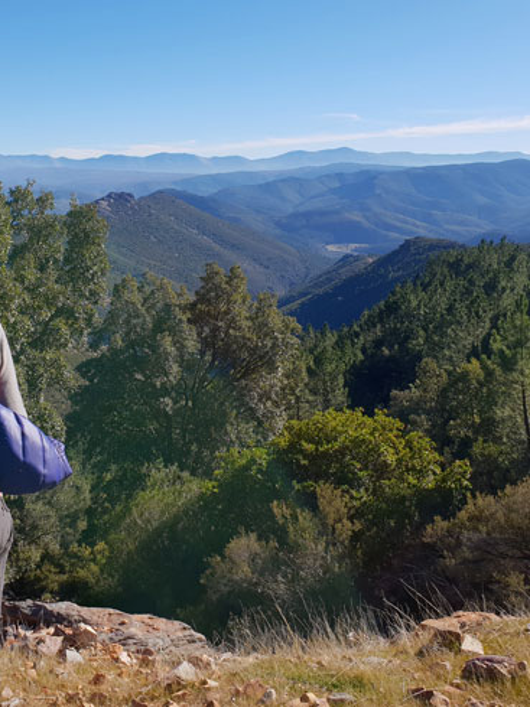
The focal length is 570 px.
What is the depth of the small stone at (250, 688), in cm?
345.3
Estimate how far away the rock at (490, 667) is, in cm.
337.9
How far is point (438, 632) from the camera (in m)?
4.320
